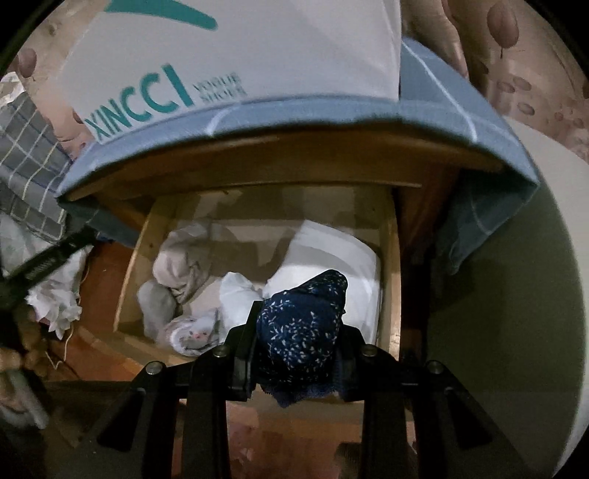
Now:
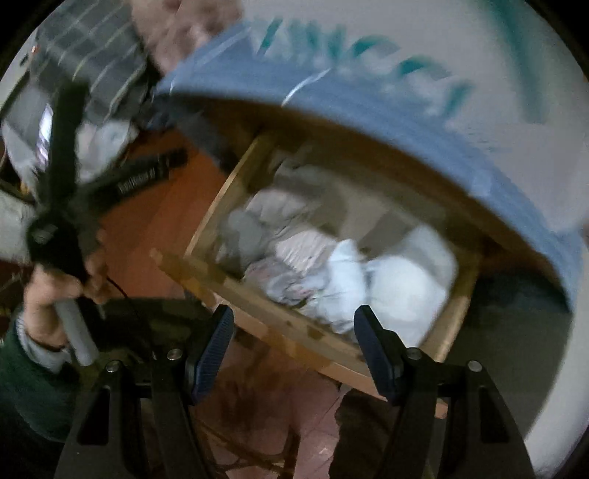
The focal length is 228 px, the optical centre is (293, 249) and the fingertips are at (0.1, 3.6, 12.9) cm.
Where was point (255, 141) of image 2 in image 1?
[148, 217]
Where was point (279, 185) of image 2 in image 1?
[166, 246]
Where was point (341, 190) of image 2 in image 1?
[234, 233]
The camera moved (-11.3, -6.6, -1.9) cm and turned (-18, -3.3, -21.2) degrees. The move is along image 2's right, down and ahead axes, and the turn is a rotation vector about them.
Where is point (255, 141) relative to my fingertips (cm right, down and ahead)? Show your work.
In image 1: (148, 217)
Lens distortion: too large to triangulate
Estimated depth ≈ 30.0 cm
Right of the camera ≈ -5.5 cm
Down from the camera ≈ -15.7 cm
From the fingertips = (right, down, depth) - fingertips = (-5.5, -15.7, 30.0) - (0.1, 3.6, 12.9) = (-5.6, -19.3, 17.1) cm
Is that point where the fingertips would close? no
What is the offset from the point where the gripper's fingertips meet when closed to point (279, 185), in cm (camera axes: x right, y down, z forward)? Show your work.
In image 1: (166, 246)
Lens distortion: too large to triangulate
Estimated depth ≈ 28.2 cm
Right of the camera ≈ -1.7 cm
Down from the camera ≈ -8.3 cm
From the fingertips = (right, down, depth) - fingertips = (-1.7, -8.3, 28.2) - (0.1, 3.6, 12.9) = (-1.8, -11.9, 15.3) cm
Is that point where the fingertips would close? no
